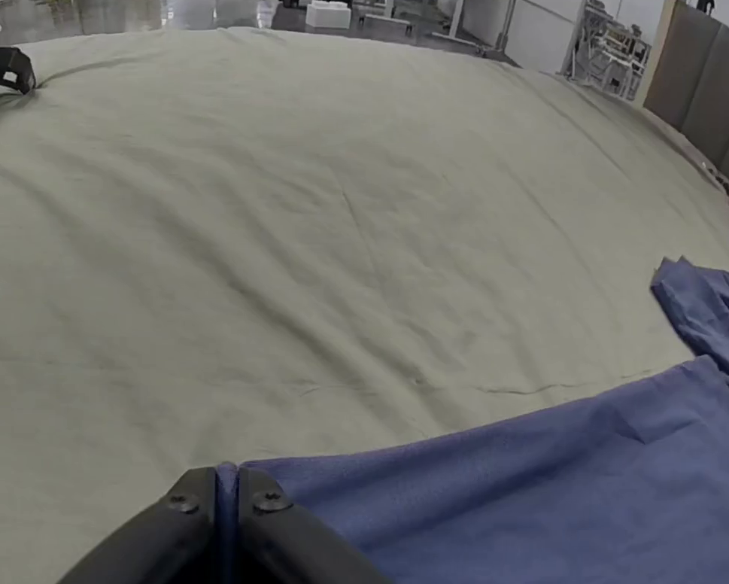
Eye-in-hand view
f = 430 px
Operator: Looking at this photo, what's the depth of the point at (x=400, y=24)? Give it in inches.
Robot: About 131 in.
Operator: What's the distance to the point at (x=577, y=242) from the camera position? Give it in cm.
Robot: About 39 cm.
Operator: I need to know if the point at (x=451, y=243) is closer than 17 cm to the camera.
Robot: No.
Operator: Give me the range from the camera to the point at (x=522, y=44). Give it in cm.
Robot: About 279 cm.
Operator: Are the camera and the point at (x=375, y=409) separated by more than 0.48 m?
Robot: No.
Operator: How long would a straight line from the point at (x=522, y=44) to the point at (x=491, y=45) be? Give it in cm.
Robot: About 50 cm.
